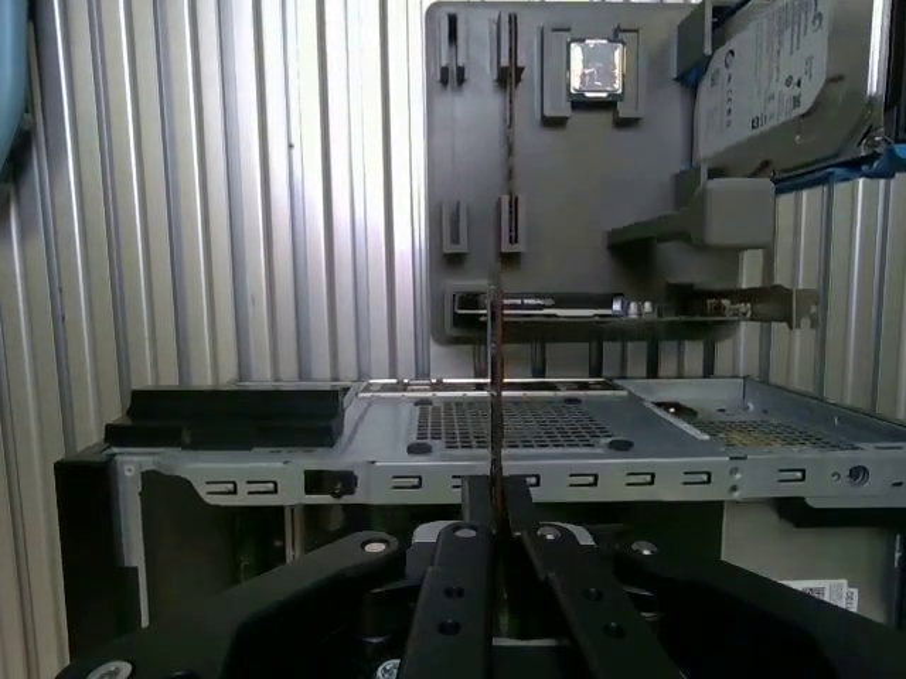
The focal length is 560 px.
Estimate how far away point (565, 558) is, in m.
0.100
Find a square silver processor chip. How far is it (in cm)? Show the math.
Position in the image: (596, 60)
Edge pixels: (596, 38), (596, 99)
Apparent span = 99 - 38 = 61 px
True span ≈ 3.6 cm
Distance from the camera = focal length * true span / apparent span = 560 * 3.6 / 61 = 33.0 cm
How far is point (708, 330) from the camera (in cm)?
37.8
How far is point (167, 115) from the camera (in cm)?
34.8
